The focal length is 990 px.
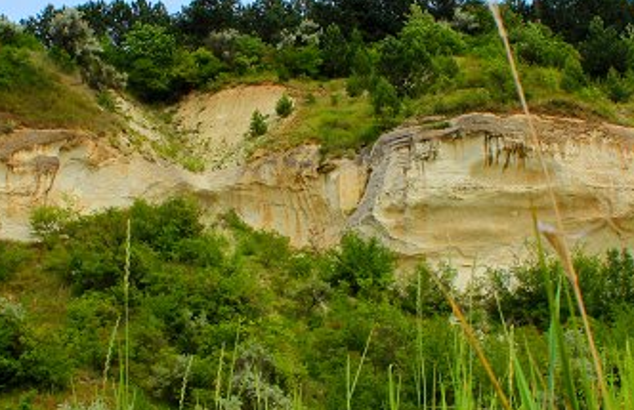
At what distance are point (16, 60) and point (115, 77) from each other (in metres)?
5.52

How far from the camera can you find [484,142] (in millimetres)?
22416

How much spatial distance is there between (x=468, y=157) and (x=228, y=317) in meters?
7.08

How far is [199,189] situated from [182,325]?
6.78 m

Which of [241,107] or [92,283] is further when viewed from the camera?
[241,107]

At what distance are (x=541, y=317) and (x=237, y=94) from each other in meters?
15.8

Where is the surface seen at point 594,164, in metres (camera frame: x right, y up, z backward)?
(6.08, 0.86, -22.50)

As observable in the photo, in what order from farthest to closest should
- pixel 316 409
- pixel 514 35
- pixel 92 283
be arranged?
pixel 514 35 > pixel 92 283 > pixel 316 409

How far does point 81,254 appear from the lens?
2040cm

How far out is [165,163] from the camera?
83.8ft

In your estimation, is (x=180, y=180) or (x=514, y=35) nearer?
(x=180, y=180)

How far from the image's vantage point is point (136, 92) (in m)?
32.7

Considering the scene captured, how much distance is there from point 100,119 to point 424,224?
8800mm

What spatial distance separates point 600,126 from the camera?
22923mm

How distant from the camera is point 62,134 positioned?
2330 cm

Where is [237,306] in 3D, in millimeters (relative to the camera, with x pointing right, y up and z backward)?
(-1529, -1950, -19025)

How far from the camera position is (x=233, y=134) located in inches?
1171

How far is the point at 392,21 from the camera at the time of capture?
3752 centimetres

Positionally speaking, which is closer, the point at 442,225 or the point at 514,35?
the point at 442,225

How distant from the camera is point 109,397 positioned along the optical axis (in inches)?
533

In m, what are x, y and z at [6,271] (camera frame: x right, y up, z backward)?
(-6.51, -1.39, -20.41)

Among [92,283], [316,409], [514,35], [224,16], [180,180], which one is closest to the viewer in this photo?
[316,409]

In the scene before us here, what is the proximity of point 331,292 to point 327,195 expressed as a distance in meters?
4.17
